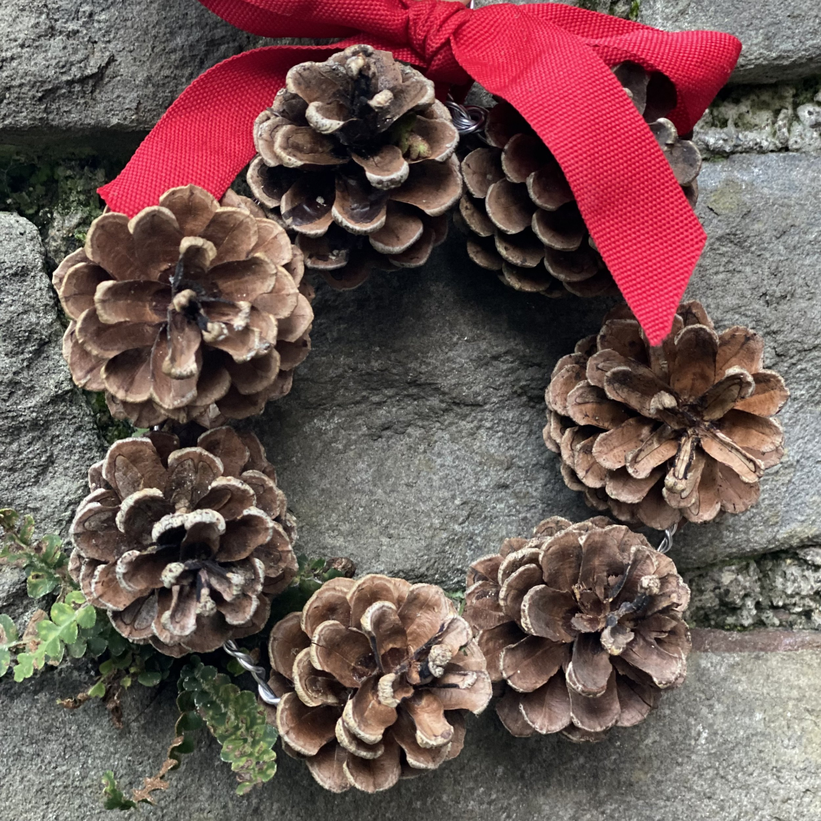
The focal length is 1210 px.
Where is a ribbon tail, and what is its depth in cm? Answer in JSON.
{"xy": [206, 129], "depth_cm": 33.5}
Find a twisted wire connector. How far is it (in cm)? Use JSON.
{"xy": [254, 672], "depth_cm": 32.7}
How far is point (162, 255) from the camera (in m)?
0.305
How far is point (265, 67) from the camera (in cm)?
34.0
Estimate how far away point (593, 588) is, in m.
0.329
